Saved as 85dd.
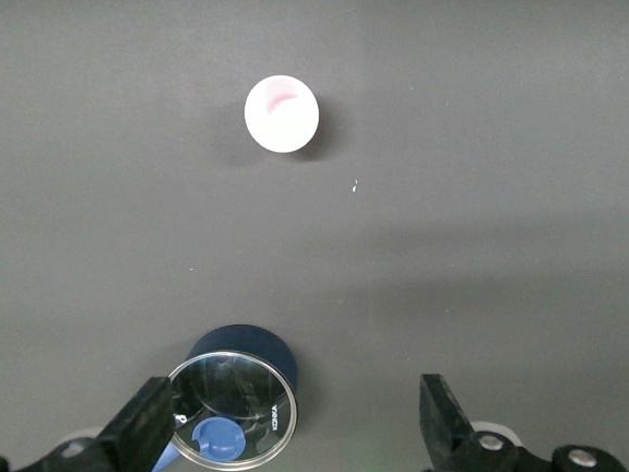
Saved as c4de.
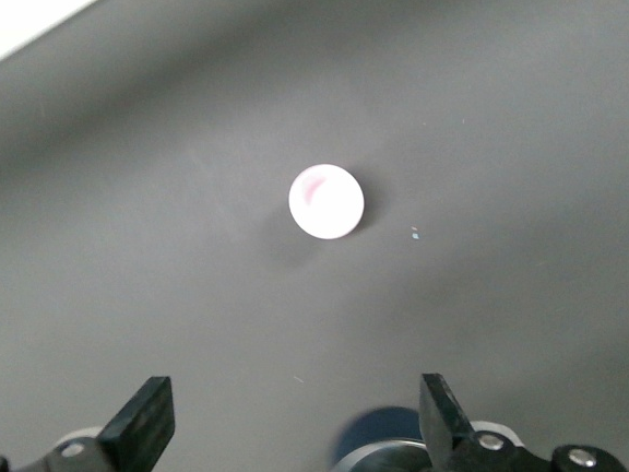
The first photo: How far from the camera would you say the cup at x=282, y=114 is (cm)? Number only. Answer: 48.0
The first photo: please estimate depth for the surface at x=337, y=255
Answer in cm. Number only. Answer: 55.4
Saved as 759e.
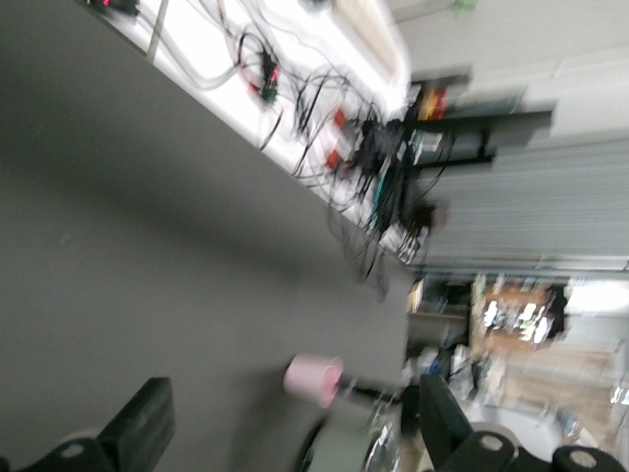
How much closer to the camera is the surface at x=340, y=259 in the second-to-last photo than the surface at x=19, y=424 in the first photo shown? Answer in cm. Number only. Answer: 9.2
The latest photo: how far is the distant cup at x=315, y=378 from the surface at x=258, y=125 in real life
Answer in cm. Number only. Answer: 46.4
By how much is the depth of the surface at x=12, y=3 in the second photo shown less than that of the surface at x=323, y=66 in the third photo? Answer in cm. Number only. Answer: 44.6
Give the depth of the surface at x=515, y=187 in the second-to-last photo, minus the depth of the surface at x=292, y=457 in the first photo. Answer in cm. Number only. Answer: -11.5
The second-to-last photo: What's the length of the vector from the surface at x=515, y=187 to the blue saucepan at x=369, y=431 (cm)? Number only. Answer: 35.1
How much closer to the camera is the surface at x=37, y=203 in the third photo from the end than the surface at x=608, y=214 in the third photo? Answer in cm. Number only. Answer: 162.9
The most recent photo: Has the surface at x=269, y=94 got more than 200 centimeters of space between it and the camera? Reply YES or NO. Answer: NO
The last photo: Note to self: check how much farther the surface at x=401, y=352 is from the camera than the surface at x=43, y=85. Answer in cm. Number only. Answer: 97.1
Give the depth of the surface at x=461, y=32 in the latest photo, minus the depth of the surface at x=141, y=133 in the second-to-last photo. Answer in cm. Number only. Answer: 180.9
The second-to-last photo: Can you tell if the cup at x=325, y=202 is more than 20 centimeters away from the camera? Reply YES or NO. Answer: YES
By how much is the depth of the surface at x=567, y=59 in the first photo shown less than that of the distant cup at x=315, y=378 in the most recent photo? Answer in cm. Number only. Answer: 28.2
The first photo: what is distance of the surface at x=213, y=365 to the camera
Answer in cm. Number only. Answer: 51.6
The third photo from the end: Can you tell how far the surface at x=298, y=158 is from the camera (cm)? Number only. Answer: 52.6
